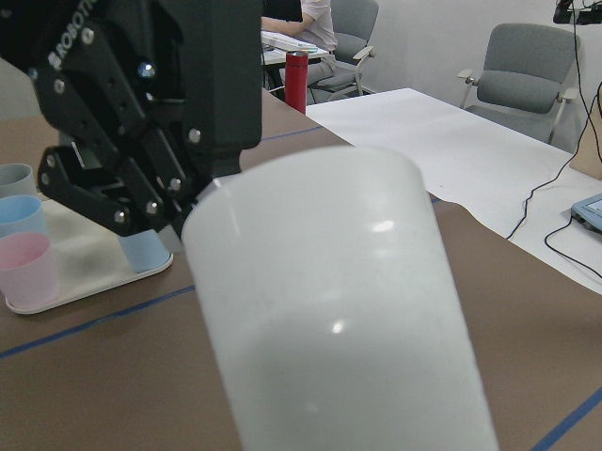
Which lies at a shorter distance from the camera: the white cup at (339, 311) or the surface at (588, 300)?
The white cup at (339, 311), by the look of it.
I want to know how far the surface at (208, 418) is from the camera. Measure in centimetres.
It's 45.4 centimetres away.
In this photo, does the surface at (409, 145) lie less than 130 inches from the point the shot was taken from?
yep
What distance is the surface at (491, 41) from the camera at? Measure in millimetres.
Somewhere near 2432 millimetres.
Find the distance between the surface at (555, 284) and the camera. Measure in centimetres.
64.7 centimetres.
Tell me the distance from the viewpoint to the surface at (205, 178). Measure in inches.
Maybe 6.9 inches.
